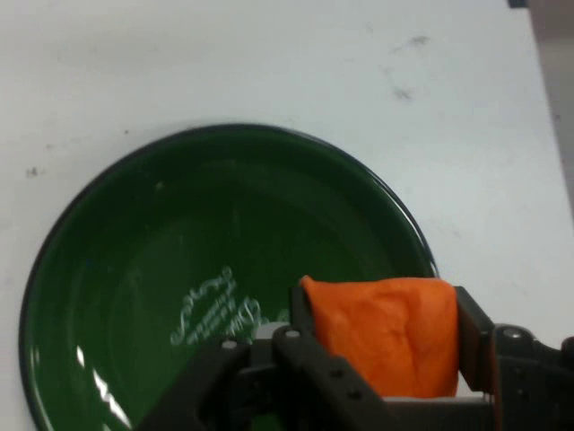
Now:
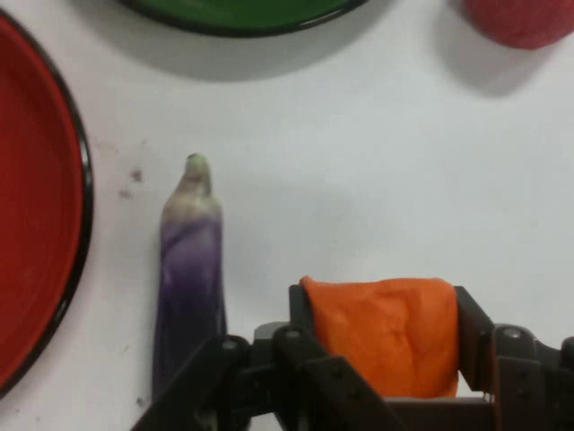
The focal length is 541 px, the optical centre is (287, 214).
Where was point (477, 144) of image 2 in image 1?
out of view
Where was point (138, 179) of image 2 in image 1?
out of view
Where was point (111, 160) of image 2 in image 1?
out of view
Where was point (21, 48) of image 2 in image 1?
out of view
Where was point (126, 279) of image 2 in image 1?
out of view
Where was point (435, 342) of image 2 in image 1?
moved
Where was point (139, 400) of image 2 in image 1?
out of view
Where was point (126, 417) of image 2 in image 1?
out of view
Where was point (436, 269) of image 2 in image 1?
out of view
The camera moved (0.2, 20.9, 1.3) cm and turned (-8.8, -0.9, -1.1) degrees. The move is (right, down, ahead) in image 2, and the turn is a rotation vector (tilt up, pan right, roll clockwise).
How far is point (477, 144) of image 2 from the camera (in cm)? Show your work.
Same point in image 1: out of view, so can't triangulate
Depth by eye ≈ 28.7 cm
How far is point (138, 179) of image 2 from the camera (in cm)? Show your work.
Same point in image 1: out of view, so can't triangulate
Depth by eye ≈ 28.8 cm
